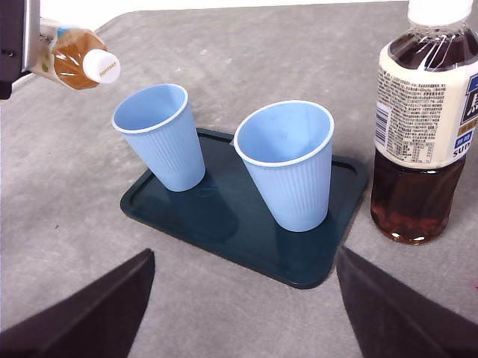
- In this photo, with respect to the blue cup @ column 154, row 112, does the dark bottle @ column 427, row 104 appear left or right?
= right
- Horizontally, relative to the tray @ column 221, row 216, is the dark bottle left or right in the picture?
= right
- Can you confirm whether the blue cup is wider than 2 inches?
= yes
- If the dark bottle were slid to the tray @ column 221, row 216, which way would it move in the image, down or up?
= down
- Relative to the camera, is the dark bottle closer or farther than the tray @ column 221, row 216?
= closer
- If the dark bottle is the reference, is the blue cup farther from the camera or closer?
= farther
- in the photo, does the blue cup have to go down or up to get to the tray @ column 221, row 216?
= down
